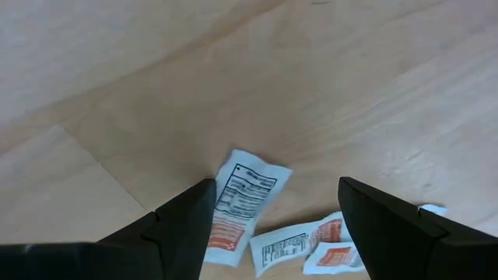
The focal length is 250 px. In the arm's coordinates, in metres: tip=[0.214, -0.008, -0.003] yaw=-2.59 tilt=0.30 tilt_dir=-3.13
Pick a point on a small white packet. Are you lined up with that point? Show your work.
Small white packet: at (251, 180)
Spot straight below the gripper: (270, 179)
Offset right in the image ≈ -0.008 m
Offset up in the image ≈ 0.002 m
Image right, in the arm's axes = (cos(yaw), sin(yaw)) = (cos(-2.59), sin(-2.59)) = (-0.852, -0.524)
Image up, in the arm's axes = (-sin(yaw), cos(yaw)) = (0.524, -0.852)
Move = offset right * image right + offset up * image up = -0.008 * (-0.852, -0.524) + 0.002 * (0.524, -0.852) = (0.008, 0.002) m
Goal = tip + move = (0.214, -0.008) + (0.008, 0.002) = (0.222, -0.006) m
Distance to move = sqrt(0.008^2 + 0.002^2) = 0.008 m
Lined up (within 0.02 m)? 0.008 < 0.02, so yes
